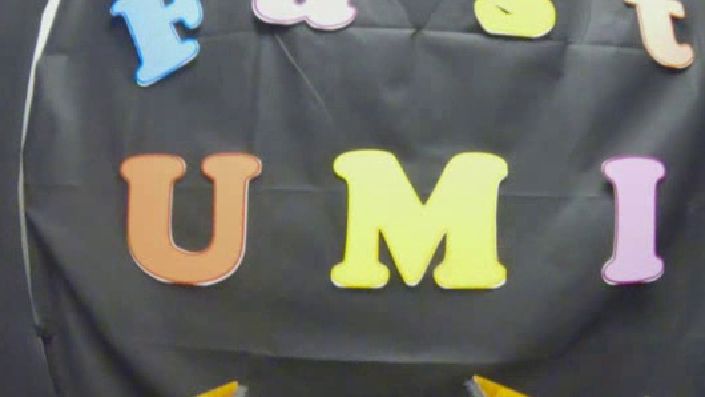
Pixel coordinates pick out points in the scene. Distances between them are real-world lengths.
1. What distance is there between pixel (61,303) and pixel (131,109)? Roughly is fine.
about 0.53 metres
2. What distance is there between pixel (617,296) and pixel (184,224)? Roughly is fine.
about 0.89 metres
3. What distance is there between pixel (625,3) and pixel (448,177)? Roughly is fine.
about 0.70 metres
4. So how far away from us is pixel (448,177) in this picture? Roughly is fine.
about 0.79 metres
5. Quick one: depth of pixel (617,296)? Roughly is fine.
about 0.73 metres
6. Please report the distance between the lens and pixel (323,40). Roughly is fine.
about 0.83 metres
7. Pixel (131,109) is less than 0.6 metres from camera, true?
no
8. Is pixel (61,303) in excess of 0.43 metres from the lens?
yes
